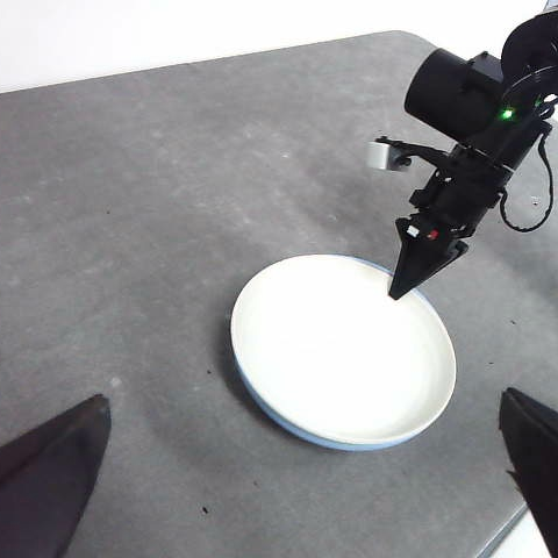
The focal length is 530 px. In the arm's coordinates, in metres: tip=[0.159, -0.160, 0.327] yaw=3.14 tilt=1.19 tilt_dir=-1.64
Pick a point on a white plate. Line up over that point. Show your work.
White plate: at (334, 350)
Where the gripper would land: below the picture
Error right in the picture: about 0.069 m
Error up in the picture: about 0.248 m
Picture right, in the arm's axes = (cos(yaw), sin(yaw)) = (cos(3.14), sin(3.14)) = (-1.000, 0.002)
Picture up, in the arm's axes = (-sin(yaw), cos(yaw)) = (-0.002, -1.000)
Move = error right * picture right + error up * picture up = 0.069 * (-1.000, 0.002) + 0.248 * (-0.002, -1.000) = (-0.069, -0.248) m
Target = tip + move = (0.159, -0.160) + (-0.069, -0.248) = (0.090, -0.408) m
Length of the move = sqrt((-0.069)^2 + (-0.248)^2) = 0.257 m
Lined up already (within 0.02 m)? 0.257 >= 0.02, so no
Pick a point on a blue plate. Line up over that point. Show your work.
Blue plate: at (278, 417)
Where the gripper would land: below the picture
Error right in the picture: about 0.019 m
Error up in the picture: about 0.169 m
Picture right, in the arm's axes = (cos(yaw), sin(yaw)) = (cos(3.14), sin(3.14)) = (-1.000, 0.002)
Picture up, in the arm's axes = (-sin(yaw), cos(yaw)) = (-0.002, -1.000)
Move = error right * picture right + error up * picture up = 0.019 * (-1.000, 0.002) + 0.169 * (-0.002, -1.000) = (-0.019, -0.169) m
Target = tip + move = (0.159, -0.160) + (-0.019, -0.169) = (0.140, -0.329) m
Length of the move = sqrt((-0.019)^2 + (-0.169)^2) = 0.170 m
Lined up already (within 0.02 m)? 0.170 >= 0.02, so no
